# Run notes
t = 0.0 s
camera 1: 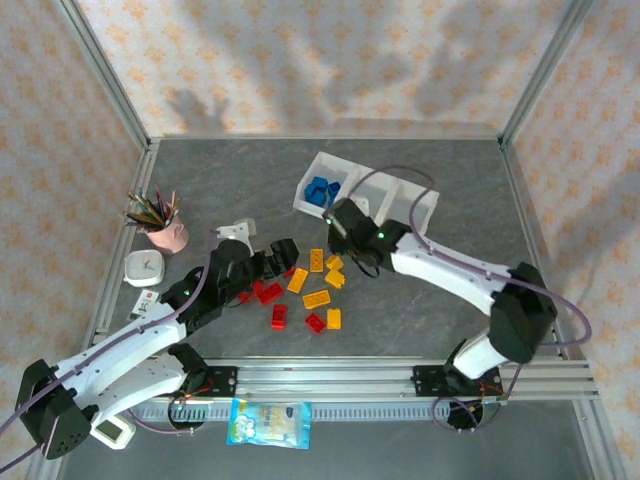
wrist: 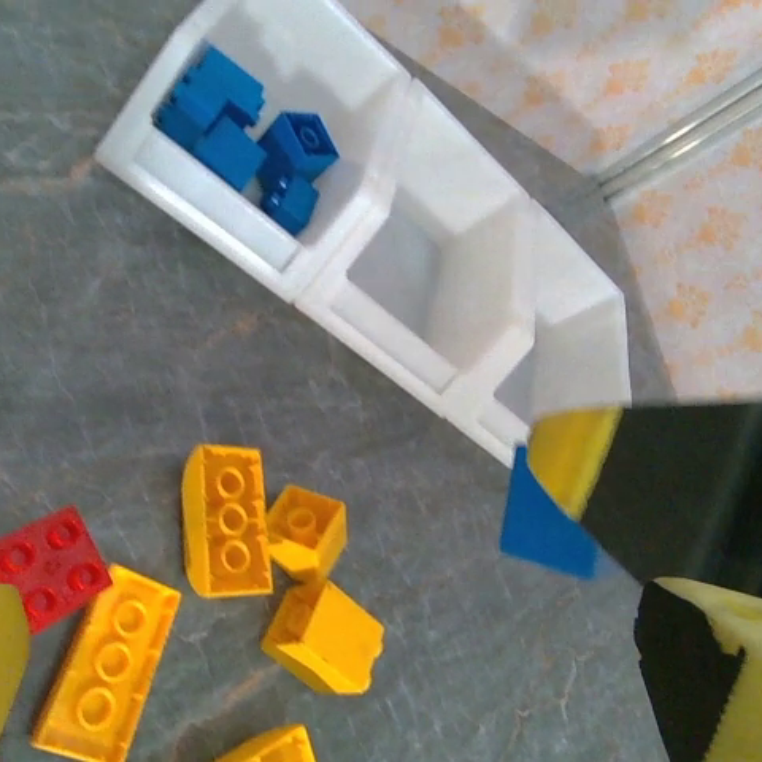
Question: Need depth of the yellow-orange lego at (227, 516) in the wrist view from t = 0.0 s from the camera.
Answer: 27.6cm

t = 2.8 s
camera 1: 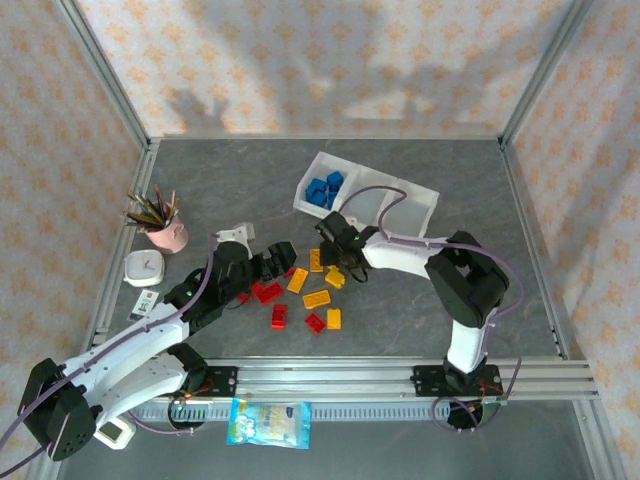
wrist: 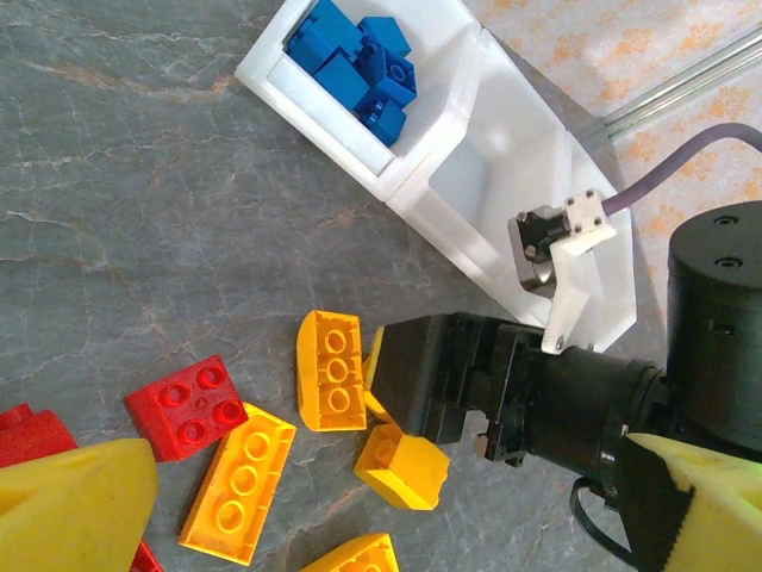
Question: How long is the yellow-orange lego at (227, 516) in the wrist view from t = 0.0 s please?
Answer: 6.4cm

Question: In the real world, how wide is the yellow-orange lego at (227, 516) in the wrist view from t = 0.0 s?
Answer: 3.6cm

